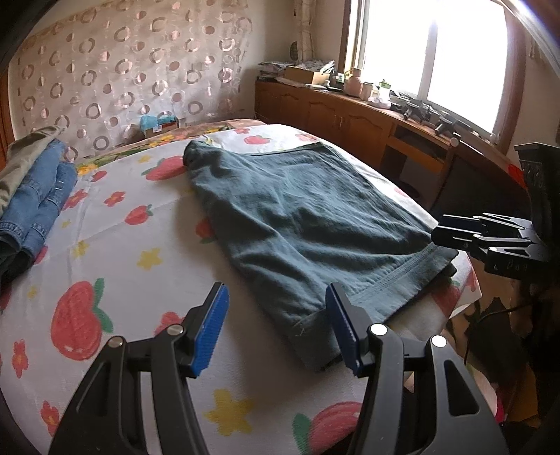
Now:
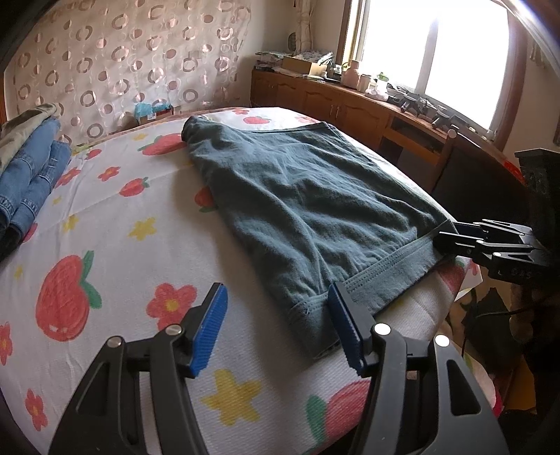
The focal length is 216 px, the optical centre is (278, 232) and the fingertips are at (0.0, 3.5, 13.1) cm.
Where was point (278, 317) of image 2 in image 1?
[276, 340]
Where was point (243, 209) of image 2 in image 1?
[241, 242]
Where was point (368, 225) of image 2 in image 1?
[361, 250]
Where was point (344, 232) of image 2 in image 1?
[338, 259]
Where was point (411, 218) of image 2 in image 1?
[406, 239]
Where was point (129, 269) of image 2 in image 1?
[137, 297]
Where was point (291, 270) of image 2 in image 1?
[288, 294]
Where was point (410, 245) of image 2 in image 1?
[403, 266]
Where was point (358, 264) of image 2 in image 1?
[354, 288]
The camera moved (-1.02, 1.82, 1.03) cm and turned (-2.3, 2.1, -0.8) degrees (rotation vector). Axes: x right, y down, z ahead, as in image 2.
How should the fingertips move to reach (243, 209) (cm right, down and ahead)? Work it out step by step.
In image 1: (241, 242)
Lens distortion: small
Without the rotation = (241, 242) rotated by (2.3, -2.1, 0.8) degrees = (233, 233)
Parallax in y = 233 - 209 = 24 px
Pixels from centre = 233 - 232 = 1 px
Depth = (focal length * move down - pixels from centre * move ahead) / parallax = (216 * 1.82 - 1 * 1.03) / 24 = (393.12 - 1.03) / 24 = 392.09 / 24 = 16.3 cm
Right of the camera = (x - centre x) * depth / focal length = (243 - 278) * 16.3 / 216 = -2.6 cm
Down from the camera = (y - centre y) * depth / focal length = (209 - 232) * 16.3 / 216 = -1.7 cm
Offset = (right, down, depth) - fingertips = (-2.6, -1.7, 16.3) - (0.0, 3.5, 13.1) = (-2.6, -5.2, 3.2) cm
Between the fingers? no
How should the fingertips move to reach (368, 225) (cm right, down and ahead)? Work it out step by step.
In image 1: (361, 250)
Lens distortion: too large to triangulate
Depth ≈ 17.4 cm
Right of the camera ≈ 7.7 cm
Down from the camera ≈ -0.6 cm
Offset = (right, down, depth) - fingertips = (7.7, -0.6, 17.4) - (0.0, 3.5, 13.1) = (7.7, -4.1, 4.3) cm
Between the fingers? no
